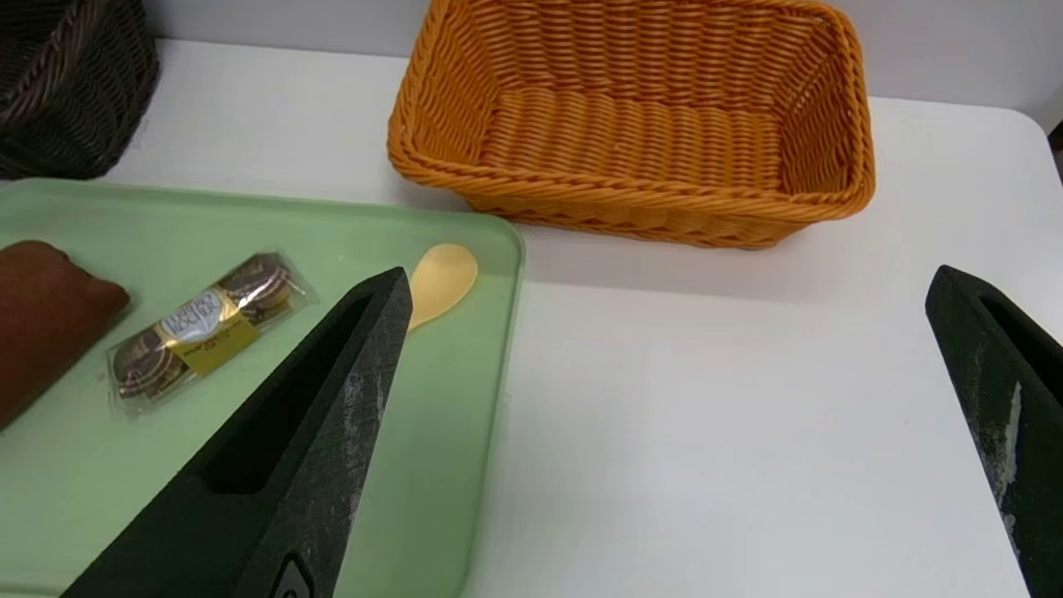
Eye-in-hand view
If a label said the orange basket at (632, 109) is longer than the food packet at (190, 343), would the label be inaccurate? No
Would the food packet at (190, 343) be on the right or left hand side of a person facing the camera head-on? Right
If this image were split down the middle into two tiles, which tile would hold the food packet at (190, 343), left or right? Left
